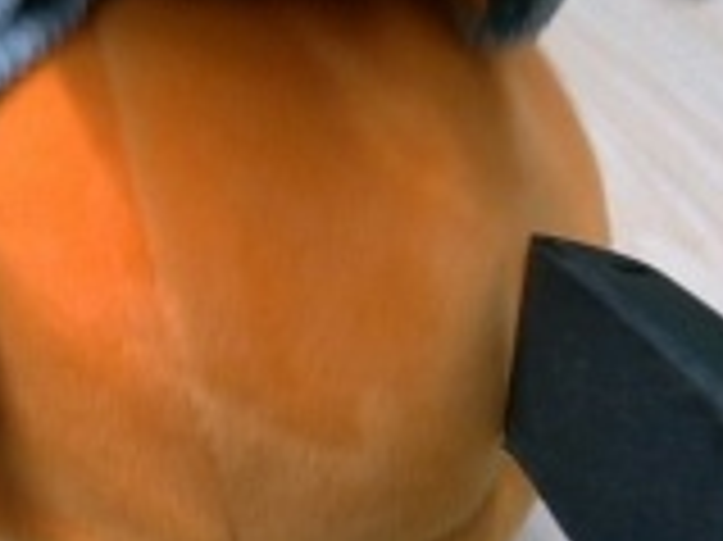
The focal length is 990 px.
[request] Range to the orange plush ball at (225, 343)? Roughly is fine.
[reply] The depth is 10 centimeters.
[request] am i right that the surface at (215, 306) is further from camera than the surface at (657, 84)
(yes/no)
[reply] no
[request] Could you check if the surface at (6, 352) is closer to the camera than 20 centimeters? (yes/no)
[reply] yes
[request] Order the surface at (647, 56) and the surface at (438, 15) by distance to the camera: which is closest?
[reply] The surface at (438, 15), it seems.
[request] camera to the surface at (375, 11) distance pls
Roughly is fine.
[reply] The depth is 11 centimeters.
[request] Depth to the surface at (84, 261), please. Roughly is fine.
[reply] Maybe 9 centimeters.
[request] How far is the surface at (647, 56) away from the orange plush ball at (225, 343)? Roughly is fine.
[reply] Roughly 24 centimeters in a straight line.
